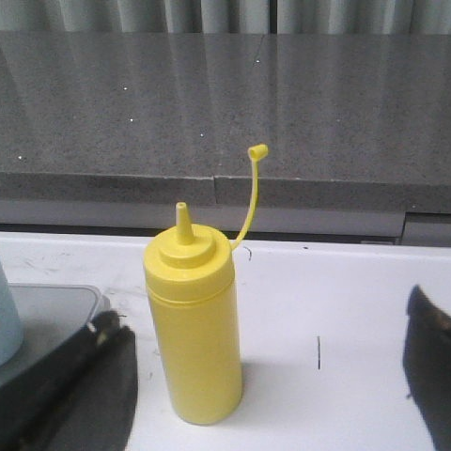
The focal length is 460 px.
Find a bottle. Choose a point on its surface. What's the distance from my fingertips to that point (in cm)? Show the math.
Where the fingertips would meet: at (269, 341), depth: about 11.7 cm
Bottle: at (188, 260), depth: about 29.4 cm
Forward = object depth - fingertip depth = 29.4 - 11.7 = 17.7 cm
Right of the fingertips: about -4.7 cm
Down from the fingertips: about -0.3 cm
Straight-line distance = sqrt(forward^2 + right^2 + down^2) = sqrt(17.7^2 + (-4.7)^2 + (-0.3)^2) = 18.3 cm
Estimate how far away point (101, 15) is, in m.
1.08
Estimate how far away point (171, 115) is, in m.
0.67
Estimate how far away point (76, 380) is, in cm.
8.5
